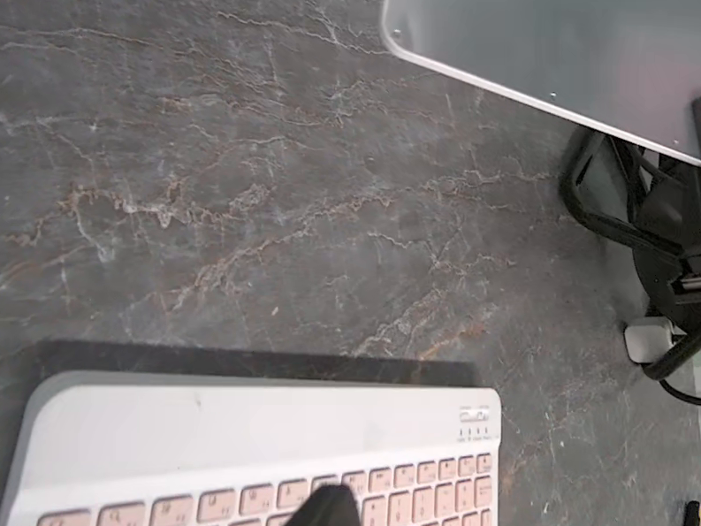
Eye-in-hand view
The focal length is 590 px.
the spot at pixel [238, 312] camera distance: 29.6 centimeters
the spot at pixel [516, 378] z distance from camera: 42.9 centimeters
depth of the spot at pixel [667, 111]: 28.9 centimeters
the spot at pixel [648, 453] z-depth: 56.3 centimeters
